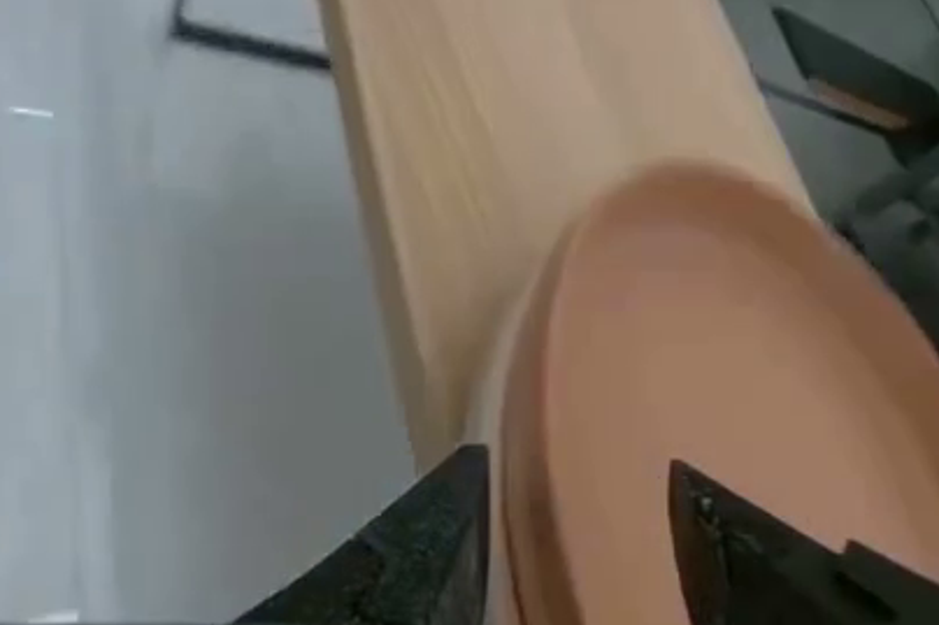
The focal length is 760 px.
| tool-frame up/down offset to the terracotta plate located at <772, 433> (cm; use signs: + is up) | -3.4 |
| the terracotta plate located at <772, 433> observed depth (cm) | 19.4 |
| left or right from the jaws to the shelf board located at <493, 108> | left |
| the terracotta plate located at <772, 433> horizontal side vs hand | right |
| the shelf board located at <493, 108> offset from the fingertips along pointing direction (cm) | 10.7 |
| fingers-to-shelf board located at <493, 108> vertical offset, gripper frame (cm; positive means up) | +4.4 |
